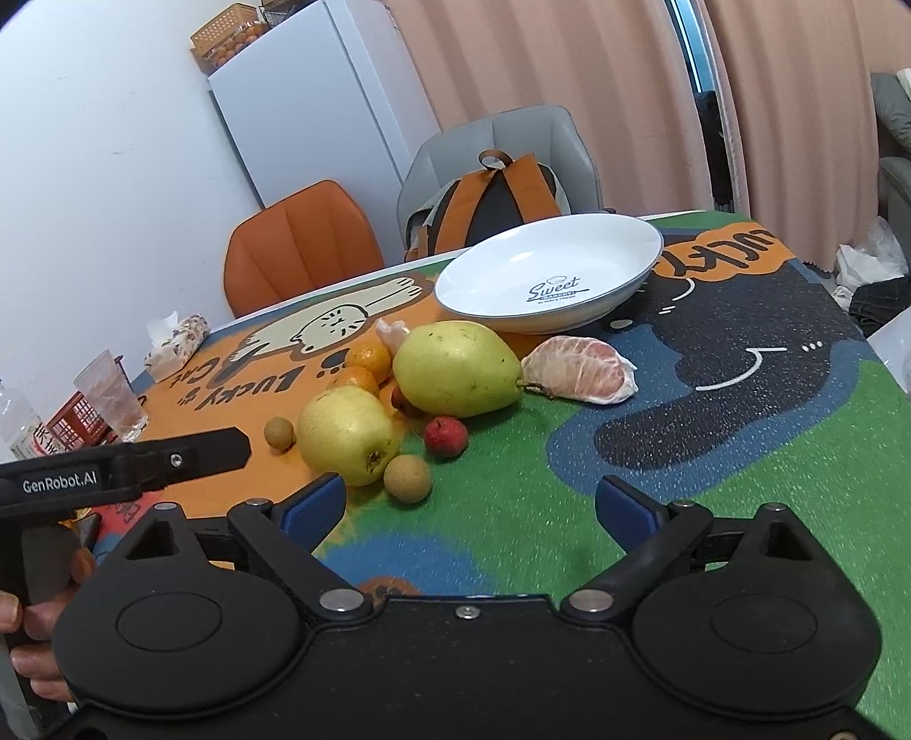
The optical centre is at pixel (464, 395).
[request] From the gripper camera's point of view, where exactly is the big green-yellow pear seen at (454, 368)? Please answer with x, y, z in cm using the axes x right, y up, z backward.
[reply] (-0.8, 0.4, -24.9)
